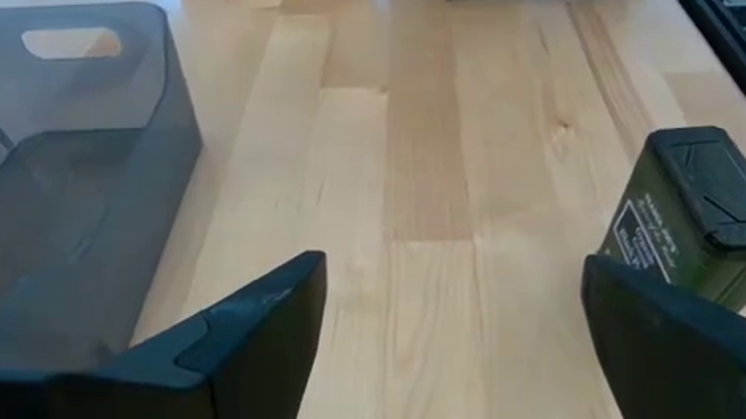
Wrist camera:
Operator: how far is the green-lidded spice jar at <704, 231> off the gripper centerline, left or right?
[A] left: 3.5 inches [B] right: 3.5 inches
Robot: B
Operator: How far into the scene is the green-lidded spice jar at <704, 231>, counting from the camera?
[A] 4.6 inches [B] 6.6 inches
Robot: B
